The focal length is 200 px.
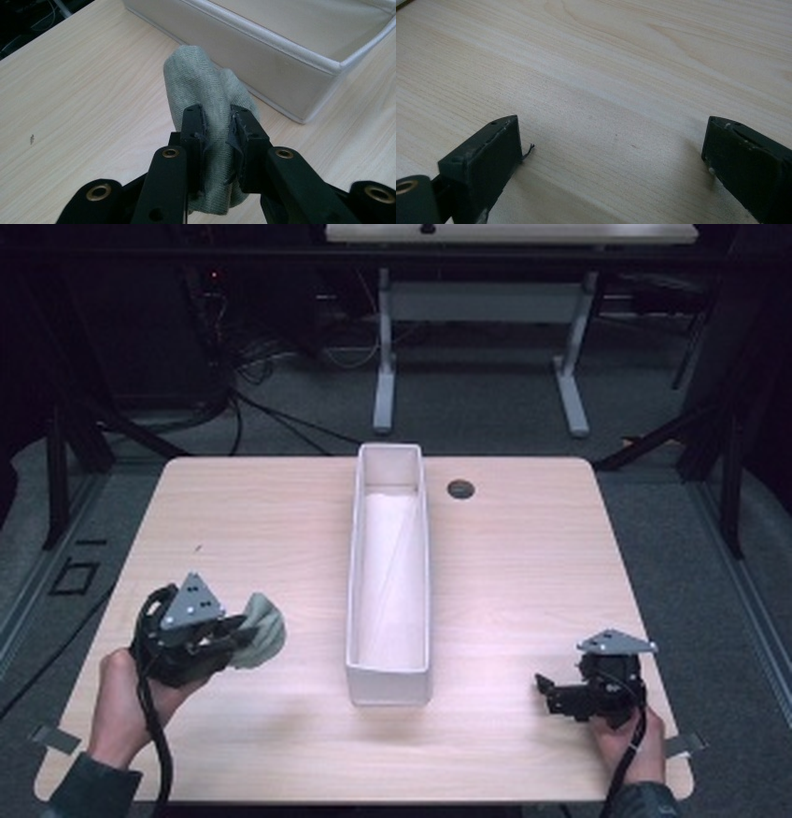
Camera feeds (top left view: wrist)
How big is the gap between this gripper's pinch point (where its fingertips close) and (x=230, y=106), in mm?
14

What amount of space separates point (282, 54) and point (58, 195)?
30.4 cm

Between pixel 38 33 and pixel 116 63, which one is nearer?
pixel 116 63

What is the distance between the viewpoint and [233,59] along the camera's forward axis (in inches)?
9.90

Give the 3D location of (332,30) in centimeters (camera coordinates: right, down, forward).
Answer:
(15.9, -9.7, 23.8)

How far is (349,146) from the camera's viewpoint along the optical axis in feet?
0.75

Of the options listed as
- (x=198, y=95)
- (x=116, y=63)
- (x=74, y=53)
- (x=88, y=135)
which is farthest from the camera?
(x=74, y=53)

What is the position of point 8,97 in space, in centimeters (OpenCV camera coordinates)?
(-32.0, -2.5, 34.1)

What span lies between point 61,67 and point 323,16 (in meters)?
0.41

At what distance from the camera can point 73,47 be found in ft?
1.24

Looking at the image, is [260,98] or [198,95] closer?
[198,95]

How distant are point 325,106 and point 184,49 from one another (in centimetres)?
21.6

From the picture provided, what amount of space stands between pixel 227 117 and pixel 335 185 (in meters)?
0.19

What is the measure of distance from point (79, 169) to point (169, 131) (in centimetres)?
12.7

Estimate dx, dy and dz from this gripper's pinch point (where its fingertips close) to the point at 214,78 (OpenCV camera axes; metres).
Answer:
(0.000, -0.027, 0.003)

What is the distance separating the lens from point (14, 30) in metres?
1.48

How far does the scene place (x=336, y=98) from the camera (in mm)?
258

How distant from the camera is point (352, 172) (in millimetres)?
217

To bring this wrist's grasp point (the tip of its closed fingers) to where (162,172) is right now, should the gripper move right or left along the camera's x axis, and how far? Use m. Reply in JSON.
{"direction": "left", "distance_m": 0.021}

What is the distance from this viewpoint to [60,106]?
31.6 cm

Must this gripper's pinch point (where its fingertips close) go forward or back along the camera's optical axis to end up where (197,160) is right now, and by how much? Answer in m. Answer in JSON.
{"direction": "back", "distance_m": 0.035}

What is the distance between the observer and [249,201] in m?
0.22

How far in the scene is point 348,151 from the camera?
0.745ft

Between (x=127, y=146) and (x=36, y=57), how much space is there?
0.28m

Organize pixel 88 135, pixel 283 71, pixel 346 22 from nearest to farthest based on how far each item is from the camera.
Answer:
1. pixel 283 71
2. pixel 346 22
3. pixel 88 135

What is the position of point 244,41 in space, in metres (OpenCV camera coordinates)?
(0.048, -0.074, 0.213)
